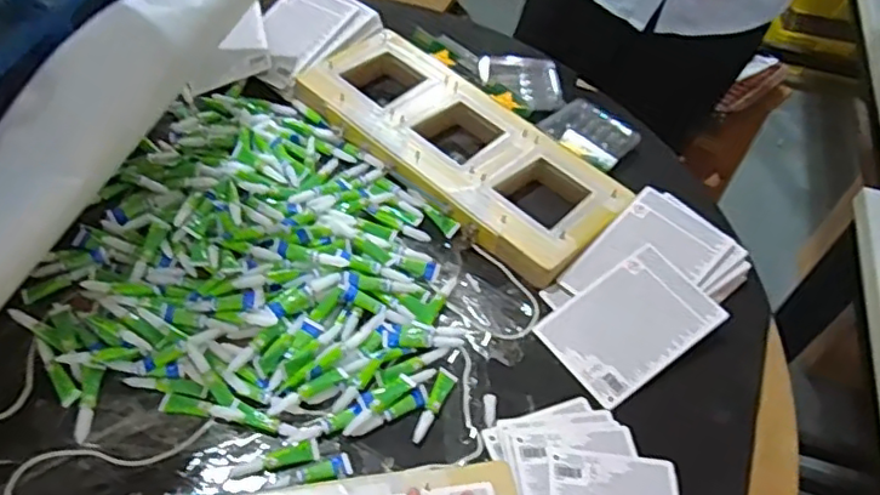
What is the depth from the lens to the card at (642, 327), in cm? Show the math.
Edge pixels: (569, 372), (686, 279)
True size across the view ≈ 15.6 cm
Size in the image = √((686 − 569)² + (372 − 279)²) = 149 px
Focal length ≈ 680 px
Depth = focal length × true size / size in the image = 680 × 15.6 / 149 = 71.2 cm
